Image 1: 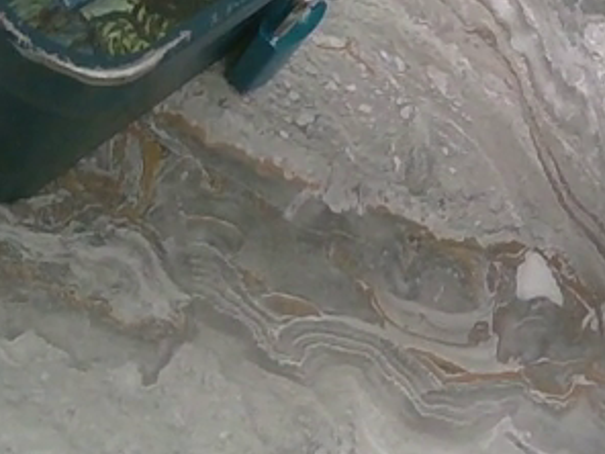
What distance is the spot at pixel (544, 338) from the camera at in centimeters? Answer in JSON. {"estimate_cm": 25.9}
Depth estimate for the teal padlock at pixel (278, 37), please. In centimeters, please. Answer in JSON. {"estimate_cm": 20.7}
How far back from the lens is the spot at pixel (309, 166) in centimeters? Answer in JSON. {"estimate_cm": 23.3}
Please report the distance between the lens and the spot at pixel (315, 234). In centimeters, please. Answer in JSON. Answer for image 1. {"estimate_cm": 22.8}
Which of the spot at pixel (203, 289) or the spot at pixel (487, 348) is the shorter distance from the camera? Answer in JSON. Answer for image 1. {"estimate": "spot at pixel (203, 289)"}
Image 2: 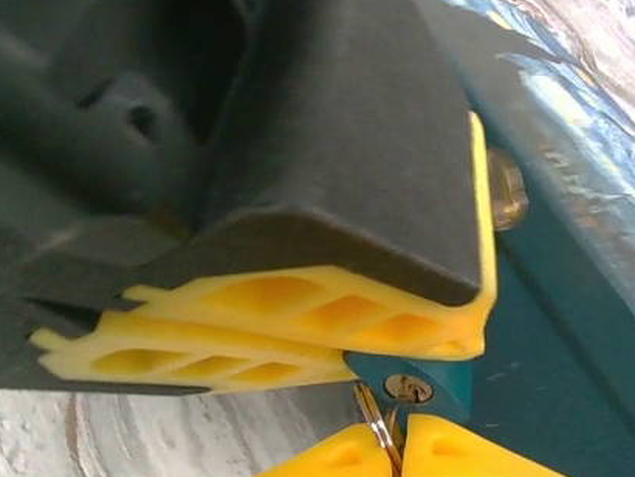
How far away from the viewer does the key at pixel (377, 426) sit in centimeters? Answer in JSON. {"estimate_cm": 8.8}
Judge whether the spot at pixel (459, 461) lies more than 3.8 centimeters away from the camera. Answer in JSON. {"estimate": true}
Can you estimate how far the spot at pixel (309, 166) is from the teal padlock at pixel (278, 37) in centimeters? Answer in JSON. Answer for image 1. {"estimate_cm": 4.2}
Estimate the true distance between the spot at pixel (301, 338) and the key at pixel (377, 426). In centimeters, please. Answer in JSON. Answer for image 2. {"estimate_cm": 2.1}
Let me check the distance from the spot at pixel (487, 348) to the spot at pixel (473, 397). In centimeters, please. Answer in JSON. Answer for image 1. {"estimate_cm": 1.7}
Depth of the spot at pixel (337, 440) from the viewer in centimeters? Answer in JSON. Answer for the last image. {"estimate_cm": 8.4}
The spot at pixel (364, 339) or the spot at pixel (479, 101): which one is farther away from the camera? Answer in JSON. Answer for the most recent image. {"estimate": "spot at pixel (479, 101)"}
